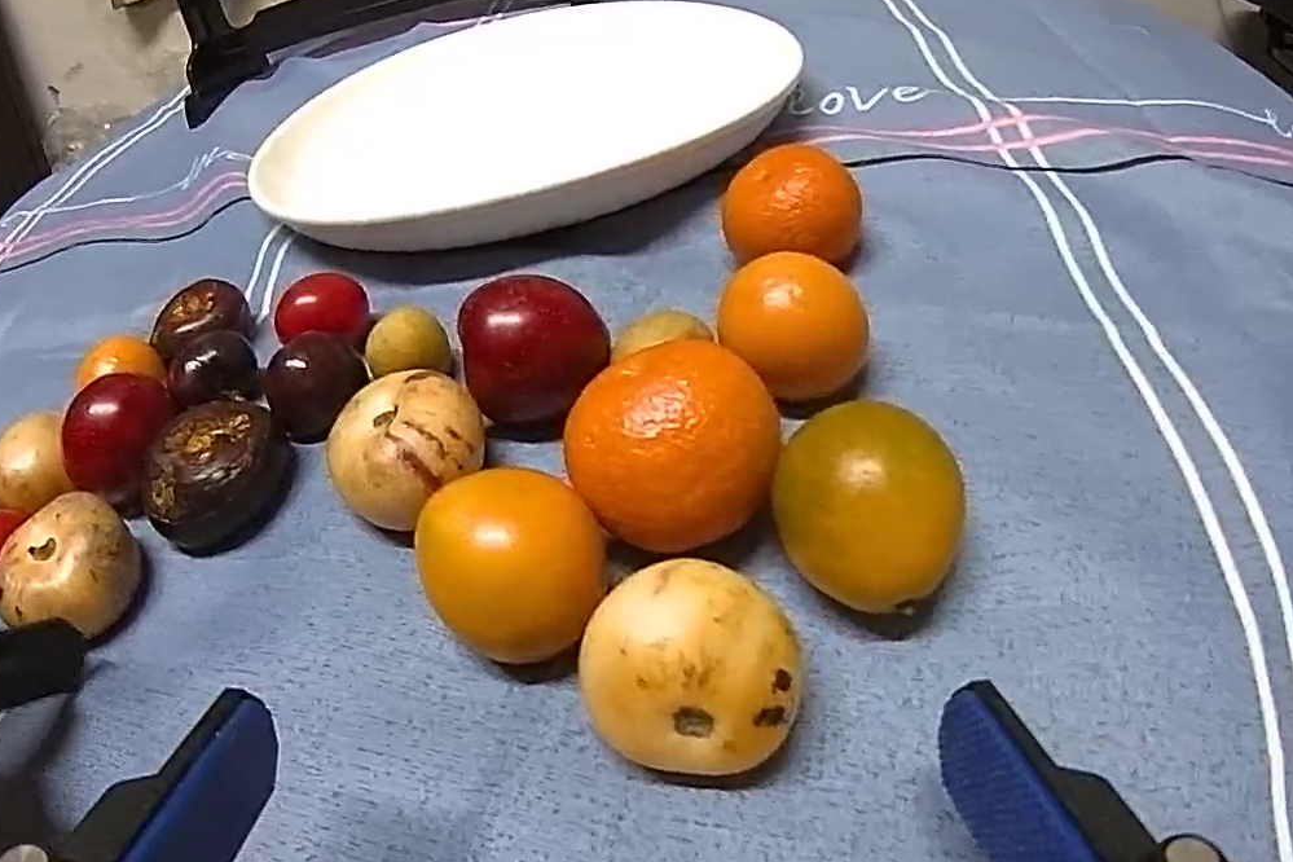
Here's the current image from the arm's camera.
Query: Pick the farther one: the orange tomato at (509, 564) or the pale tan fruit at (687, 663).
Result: The orange tomato
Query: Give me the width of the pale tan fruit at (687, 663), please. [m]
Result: 0.037 m
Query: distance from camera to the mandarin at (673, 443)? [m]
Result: 0.150 m
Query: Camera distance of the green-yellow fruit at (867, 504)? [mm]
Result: 136 mm
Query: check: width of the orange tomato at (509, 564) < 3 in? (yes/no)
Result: Yes
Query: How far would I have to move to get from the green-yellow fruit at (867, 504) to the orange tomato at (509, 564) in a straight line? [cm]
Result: 6.5 cm
